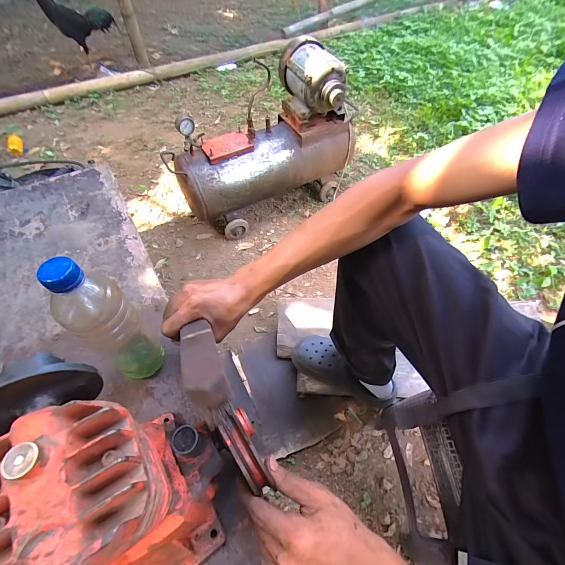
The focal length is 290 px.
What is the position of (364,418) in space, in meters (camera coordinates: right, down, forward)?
(0.222, 0.367, 0.790)

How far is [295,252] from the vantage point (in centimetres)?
37.3

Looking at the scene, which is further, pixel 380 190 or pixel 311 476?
pixel 311 476

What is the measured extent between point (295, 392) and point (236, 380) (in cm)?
16.7

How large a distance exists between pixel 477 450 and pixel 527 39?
2616mm

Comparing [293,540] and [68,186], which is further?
[68,186]

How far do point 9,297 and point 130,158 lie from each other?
1174 mm

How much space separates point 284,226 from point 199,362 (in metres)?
1.014

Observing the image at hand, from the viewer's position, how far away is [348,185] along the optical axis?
1350mm

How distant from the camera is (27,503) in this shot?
6.57 inches

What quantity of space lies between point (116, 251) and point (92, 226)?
0.099 metres

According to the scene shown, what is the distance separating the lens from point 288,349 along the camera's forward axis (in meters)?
0.858

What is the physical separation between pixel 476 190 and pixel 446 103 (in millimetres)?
1686

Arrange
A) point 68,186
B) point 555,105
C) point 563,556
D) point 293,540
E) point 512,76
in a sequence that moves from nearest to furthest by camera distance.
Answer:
1. point 555,105
2. point 293,540
3. point 563,556
4. point 68,186
5. point 512,76

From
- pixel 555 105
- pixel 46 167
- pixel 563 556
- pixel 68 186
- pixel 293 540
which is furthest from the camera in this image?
pixel 46 167

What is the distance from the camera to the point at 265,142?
102.6 centimetres

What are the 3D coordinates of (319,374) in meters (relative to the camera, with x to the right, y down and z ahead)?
(0.094, 0.237, 0.753)

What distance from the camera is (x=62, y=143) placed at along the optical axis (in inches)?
58.12

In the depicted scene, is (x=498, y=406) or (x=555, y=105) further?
(x=498, y=406)

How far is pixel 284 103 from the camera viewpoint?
42.17 inches

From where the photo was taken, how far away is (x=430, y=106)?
153.9 cm

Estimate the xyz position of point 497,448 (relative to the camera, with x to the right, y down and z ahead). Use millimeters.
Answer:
(245, 189, 334)

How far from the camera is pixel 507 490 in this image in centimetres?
31.2
